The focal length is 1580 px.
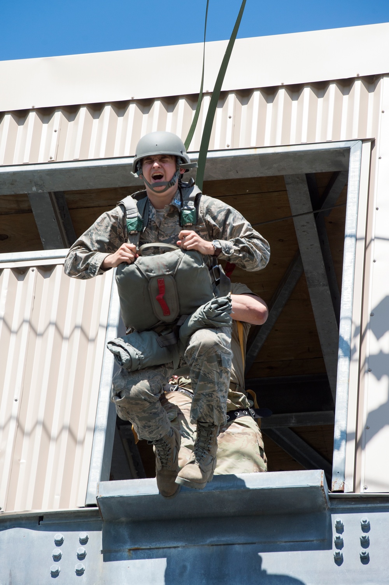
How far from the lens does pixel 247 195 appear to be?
64.2 ft

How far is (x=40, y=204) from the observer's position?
18937 mm

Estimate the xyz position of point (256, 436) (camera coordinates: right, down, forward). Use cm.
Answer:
(54, 124, 1366)

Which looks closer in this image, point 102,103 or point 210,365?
point 210,365

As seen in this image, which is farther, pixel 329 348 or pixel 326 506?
pixel 329 348

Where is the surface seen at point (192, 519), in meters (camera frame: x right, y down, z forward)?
(-0.02, 1.70, 11.79)

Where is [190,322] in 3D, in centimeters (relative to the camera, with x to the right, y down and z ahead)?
(-2, 20, 1061)

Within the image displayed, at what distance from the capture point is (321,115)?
15.9 metres

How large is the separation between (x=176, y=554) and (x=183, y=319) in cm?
187

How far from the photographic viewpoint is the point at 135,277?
34.4 feet

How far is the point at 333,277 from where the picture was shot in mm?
20219

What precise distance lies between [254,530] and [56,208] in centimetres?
866

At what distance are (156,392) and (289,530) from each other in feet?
5.16

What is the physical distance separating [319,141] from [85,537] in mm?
5399

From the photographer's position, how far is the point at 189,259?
10508mm

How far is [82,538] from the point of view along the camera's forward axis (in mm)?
12008

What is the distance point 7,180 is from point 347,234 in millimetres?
4426

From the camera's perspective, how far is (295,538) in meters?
11.3

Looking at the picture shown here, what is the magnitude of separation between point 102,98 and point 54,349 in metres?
3.60

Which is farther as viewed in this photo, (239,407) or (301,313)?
(301,313)

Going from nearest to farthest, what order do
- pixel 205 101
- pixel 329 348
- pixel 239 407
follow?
pixel 239 407, pixel 205 101, pixel 329 348

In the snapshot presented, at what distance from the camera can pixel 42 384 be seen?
565 inches

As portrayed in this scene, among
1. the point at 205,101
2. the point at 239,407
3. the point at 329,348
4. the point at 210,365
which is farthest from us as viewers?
the point at 329,348
